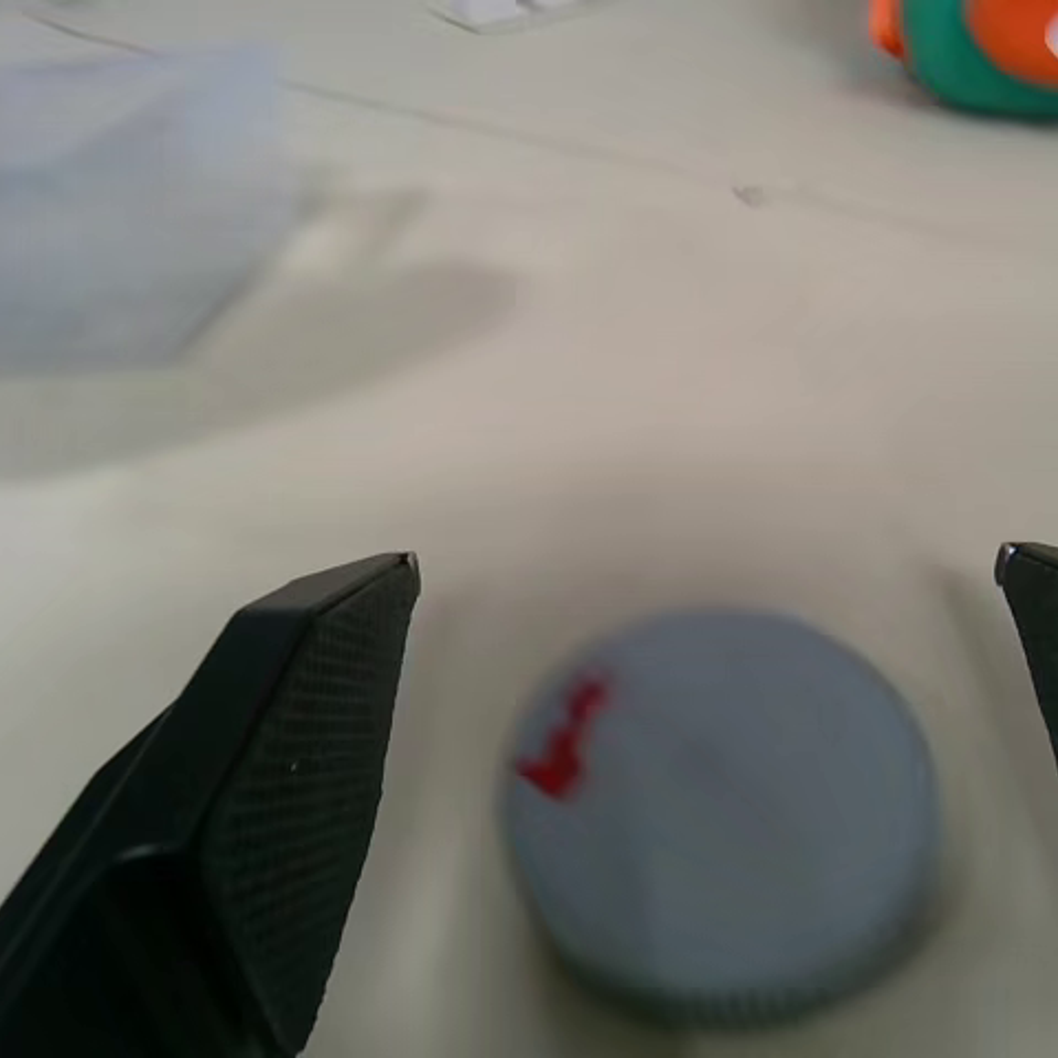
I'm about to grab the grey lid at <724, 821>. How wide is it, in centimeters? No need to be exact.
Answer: 4 cm
